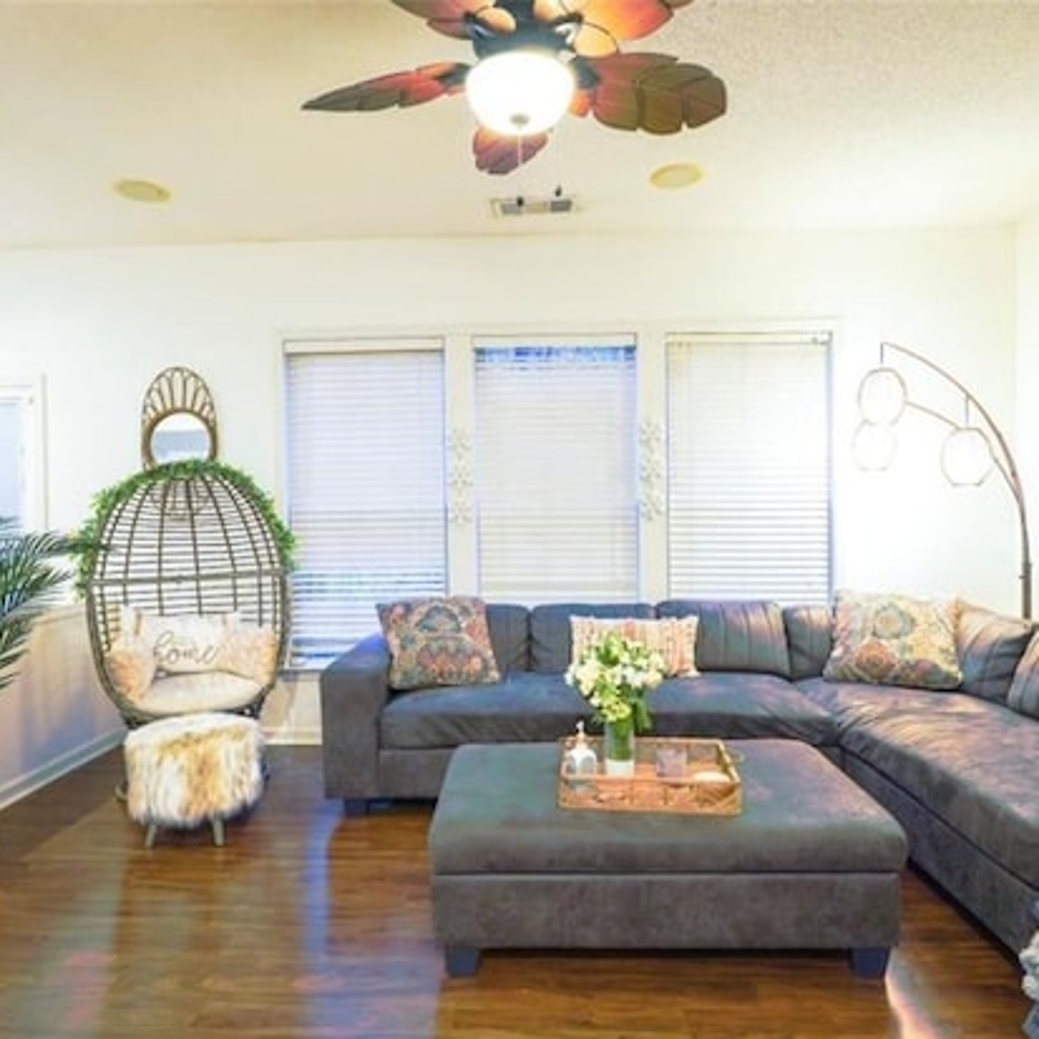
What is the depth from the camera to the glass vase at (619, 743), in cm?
221.3
